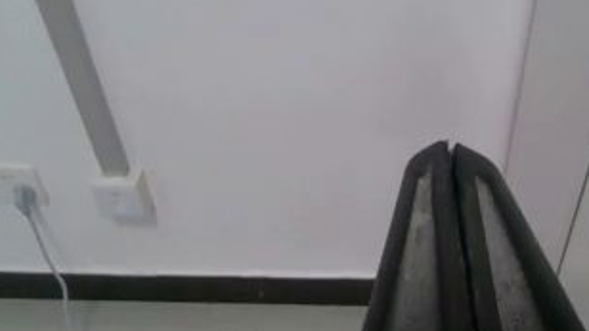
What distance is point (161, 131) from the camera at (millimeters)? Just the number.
979

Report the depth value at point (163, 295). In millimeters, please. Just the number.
1229

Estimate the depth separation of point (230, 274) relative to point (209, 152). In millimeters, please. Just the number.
187

